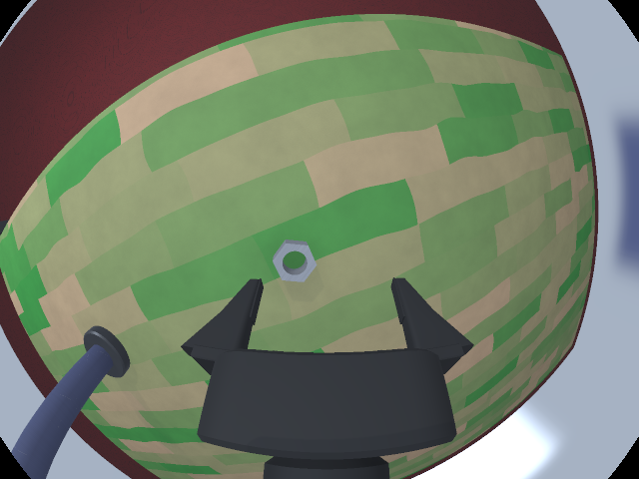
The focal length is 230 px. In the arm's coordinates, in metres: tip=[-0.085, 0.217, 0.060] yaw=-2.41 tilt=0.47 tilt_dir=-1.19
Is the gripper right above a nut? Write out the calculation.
Nut: at (294, 272)
Where the gripper would land: (305, 239)
Offset right in the image ≈ -0.015 m
Offset up in the image ≈ -0.031 m
Image right, in the arm's axes = (cos(yaw), sin(yaw)) = (cos(-2.41), sin(-2.41)) = (-0.744, -0.668)
Image up, in the arm's axes = (-sin(yaw), cos(yaw)) = (0.668, -0.744)
Move = offset right × image right + offset up × image up = -0.015 × (-0.744, -0.668) + (-0.031) × (0.668, -0.744) = (-0.010, 0.033) m
Target = tip + move = (-0.085, 0.217) + (-0.010, 0.033) = (-0.095, 0.250) m
Length of the move = √((-0.010)² + 0.033²) = 0.034 m
Lined up (within 0.02 m)? 0.034 ≥ 0.02, so no
